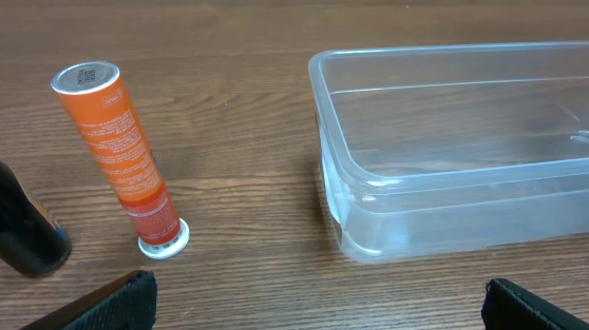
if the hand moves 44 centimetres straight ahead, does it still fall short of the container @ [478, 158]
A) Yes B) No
B
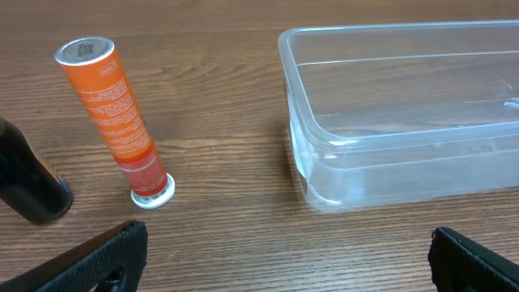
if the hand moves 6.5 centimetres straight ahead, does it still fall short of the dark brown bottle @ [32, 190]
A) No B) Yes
B
